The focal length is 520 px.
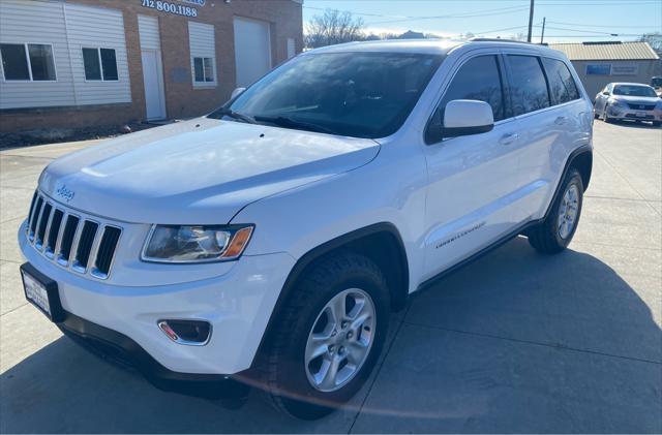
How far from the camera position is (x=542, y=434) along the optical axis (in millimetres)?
2633

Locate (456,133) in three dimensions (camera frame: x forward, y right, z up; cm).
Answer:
(306, 74, 49)

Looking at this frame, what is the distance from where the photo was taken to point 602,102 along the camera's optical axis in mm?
22578

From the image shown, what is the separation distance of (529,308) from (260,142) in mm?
2485

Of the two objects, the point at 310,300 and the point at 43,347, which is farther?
the point at 43,347

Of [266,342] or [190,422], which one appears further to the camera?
[190,422]

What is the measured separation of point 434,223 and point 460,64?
3.63 ft

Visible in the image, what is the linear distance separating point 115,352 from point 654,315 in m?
3.72

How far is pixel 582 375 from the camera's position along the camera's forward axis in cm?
313

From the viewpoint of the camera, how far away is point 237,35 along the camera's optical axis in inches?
1018

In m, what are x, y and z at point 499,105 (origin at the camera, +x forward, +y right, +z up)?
(3.80, 1.22, 0.81)

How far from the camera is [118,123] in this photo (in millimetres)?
18844

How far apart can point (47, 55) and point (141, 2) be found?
4.40 m

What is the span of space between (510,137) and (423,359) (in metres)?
1.70

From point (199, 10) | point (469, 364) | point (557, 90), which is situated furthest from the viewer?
point (199, 10)

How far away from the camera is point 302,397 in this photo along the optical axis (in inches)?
98.3

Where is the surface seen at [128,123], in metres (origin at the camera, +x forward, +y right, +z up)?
(19.16, -7.42, 3.45)

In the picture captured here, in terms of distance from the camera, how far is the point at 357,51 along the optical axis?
148 inches

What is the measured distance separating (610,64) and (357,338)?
5469 cm

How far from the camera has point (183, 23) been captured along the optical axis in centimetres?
2152

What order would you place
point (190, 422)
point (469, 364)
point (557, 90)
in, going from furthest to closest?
point (557, 90) → point (469, 364) → point (190, 422)

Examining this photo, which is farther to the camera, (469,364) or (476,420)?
(469,364)

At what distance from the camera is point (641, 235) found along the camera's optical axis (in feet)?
19.2
